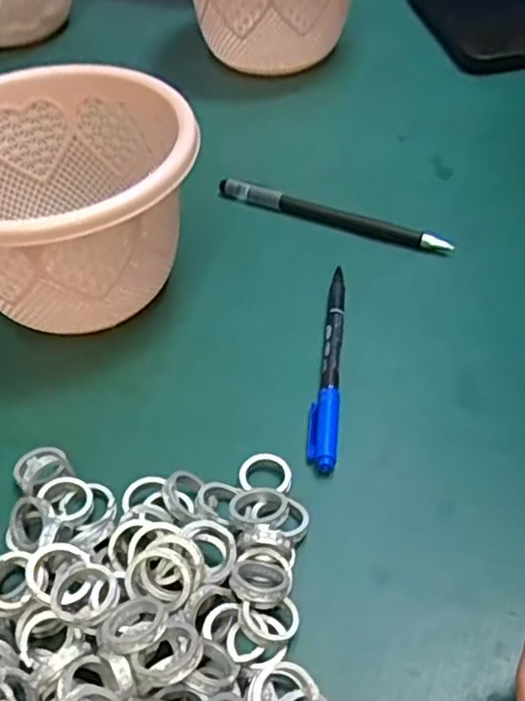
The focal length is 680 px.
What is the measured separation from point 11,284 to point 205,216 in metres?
0.157

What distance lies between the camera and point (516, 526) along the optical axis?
291mm

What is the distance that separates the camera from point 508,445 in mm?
324

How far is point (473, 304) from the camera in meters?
0.397

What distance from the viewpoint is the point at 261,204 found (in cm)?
46.8

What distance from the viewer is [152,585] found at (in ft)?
0.824

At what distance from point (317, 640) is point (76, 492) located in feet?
0.423

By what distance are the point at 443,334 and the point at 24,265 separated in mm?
217

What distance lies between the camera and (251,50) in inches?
22.69

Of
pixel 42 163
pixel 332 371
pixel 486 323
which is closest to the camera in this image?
pixel 332 371

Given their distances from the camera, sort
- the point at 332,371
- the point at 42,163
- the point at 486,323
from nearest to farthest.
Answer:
the point at 332,371 → the point at 486,323 → the point at 42,163

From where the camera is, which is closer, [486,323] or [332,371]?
[332,371]

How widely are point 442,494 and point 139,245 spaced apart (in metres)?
0.189

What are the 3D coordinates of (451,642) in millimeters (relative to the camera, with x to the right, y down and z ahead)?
(75, 116, 252)

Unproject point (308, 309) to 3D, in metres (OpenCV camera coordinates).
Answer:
(0.025, -0.018, 0.394)

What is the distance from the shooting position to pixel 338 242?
0.439 m

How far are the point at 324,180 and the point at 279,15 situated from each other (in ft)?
0.420

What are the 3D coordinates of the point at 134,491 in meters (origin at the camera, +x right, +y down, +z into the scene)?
(-0.057, 0.065, 0.296)

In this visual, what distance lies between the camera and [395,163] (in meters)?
0.509

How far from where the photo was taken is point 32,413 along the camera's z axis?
0.341m

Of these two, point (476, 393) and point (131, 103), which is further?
point (131, 103)

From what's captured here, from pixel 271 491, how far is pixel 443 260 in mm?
202

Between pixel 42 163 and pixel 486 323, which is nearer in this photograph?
pixel 486 323
